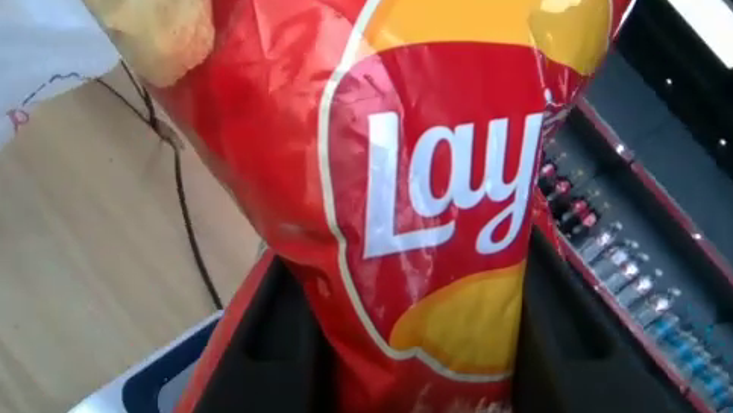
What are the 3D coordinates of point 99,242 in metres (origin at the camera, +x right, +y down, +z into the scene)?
(-0.171, 0.023, 0.316)

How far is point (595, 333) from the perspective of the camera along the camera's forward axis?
81mm

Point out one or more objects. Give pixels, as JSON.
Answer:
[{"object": "chips bag", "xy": [454, 186]}]

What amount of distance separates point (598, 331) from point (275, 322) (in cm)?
5.5

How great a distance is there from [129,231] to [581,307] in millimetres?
336

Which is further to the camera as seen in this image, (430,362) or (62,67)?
(62,67)

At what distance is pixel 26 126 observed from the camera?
13.49 inches

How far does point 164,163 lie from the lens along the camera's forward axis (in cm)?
46.9

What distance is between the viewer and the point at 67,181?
334 mm

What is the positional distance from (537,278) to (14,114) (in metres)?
0.271

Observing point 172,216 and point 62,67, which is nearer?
point 62,67

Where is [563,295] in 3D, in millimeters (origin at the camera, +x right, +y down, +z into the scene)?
(36, 16, 89)

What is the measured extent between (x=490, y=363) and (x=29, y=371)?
0.219 meters

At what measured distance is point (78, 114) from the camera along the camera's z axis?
0.408 m

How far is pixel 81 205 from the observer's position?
1.074 ft

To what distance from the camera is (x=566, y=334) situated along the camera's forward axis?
82 millimetres

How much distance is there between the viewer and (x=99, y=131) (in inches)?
16.40

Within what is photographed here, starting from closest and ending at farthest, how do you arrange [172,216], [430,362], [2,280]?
1. [430,362]
2. [2,280]
3. [172,216]
